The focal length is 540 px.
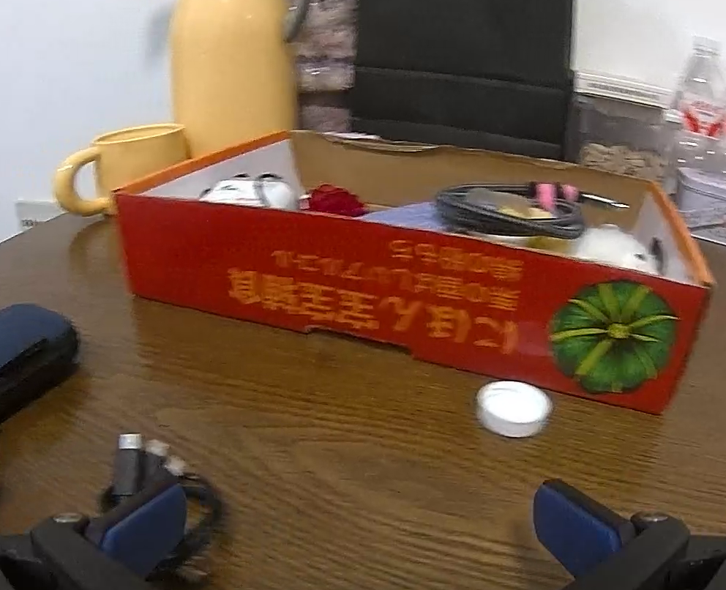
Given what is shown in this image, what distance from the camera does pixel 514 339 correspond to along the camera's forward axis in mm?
247

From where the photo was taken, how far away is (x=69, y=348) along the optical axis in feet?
0.830

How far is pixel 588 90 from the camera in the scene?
47.9cm

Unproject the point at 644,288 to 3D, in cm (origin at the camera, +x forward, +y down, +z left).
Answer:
(21.2, -0.5, -12.0)

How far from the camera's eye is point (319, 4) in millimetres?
595

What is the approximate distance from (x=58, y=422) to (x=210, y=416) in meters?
0.075

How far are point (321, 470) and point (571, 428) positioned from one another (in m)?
0.113

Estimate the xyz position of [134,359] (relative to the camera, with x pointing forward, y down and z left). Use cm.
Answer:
(27.0, 3.2, 12.1)

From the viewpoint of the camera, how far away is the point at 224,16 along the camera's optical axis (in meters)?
0.488

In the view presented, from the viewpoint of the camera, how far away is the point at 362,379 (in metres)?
0.260

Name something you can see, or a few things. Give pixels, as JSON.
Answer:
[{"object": "coiled black cable", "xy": [129, 470]}]

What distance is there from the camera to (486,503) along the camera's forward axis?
18.9 cm

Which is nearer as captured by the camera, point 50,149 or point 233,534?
point 233,534

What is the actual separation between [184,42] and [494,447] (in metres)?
0.496

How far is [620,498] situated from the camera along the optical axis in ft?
0.616

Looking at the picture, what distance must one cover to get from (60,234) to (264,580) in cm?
42.1

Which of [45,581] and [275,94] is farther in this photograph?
[275,94]

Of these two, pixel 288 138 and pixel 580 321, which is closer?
pixel 580 321
